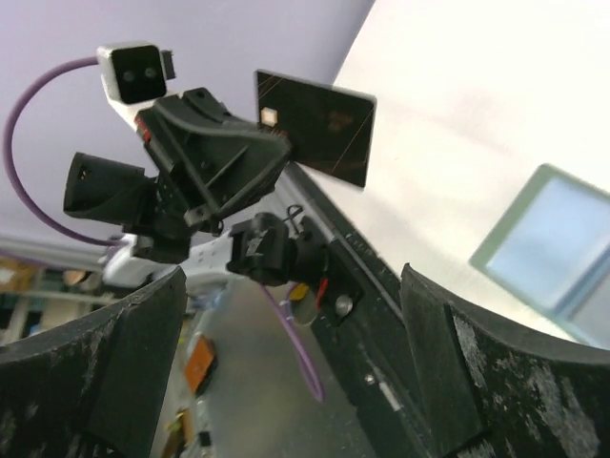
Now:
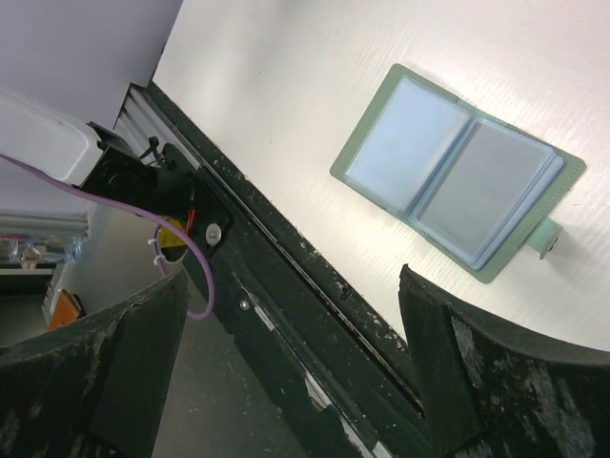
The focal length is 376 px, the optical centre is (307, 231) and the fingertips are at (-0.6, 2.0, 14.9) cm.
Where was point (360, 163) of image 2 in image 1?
[502, 257]
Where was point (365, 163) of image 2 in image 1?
[507, 258]
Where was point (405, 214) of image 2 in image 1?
[553, 312]
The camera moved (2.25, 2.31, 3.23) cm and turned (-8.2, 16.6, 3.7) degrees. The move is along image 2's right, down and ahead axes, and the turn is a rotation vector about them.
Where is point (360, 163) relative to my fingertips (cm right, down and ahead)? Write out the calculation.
In image 1: (502, 257)
Lens distortion: small
Without the rotation = (502, 257) rotated by (8.2, -16.6, -3.7) degrees = (378, 195)
Shift in y = 195 - 163 = 32 px
Pixels from centre = 195 - 231 = -36 px
Depth = (focal length * move down - pixels from centre * move ahead) / shift = (376 * 2.31 - (-36) * 3.23) / 32 = (868.56 - (-116.28)) / 32 = 984.84 / 32 = 30.8 cm
Right of the camera = (x - centre x) * depth / focal length = (360 - 307) * 30.8 / 376 = 4.3 cm
Down from the camera = (y - centre y) * depth / focal length = (163 - 231) * 30.8 / 376 = -5.6 cm
Offset = (right, down, depth) - fingertips = (4.3, -5.6, 30.8) - (-0.6, 2.0, 14.9) = (4.9, -7.6, 15.9) cm
Between the fingers? no
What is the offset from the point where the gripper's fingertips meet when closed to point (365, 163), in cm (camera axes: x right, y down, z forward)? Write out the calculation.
In image 1: (507, 258)
Lens distortion: small
Without the rotation = (507, 258) rotated by (8.2, -16.6, -3.7) degrees = (383, 195)
Shift in y = 195 - 163 = 32 px
Pixels from centre = 195 - 231 = -36 px
Depth = (focal length * move down - pixels from centre * move ahead) / shift = (376 * 2.31 - (-36) * 3.23) / 32 = (868.56 - (-116.28)) / 32 = 984.84 / 32 = 30.8 cm
Right of the camera = (x - centre x) * depth / focal length = (365 - 307) * 30.8 / 376 = 4.8 cm
Down from the camera = (y - centre y) * depth / focal length = (163 - 231) * 30.8 / 376 = -5.6 cm
Offset = (right, down, depth) - fingertips = (4.8, -5.6, 30.8) - (-0.6, 2.0, 14.9) = (5.4, -7.6, 15.9) cm
Between the fingers? no
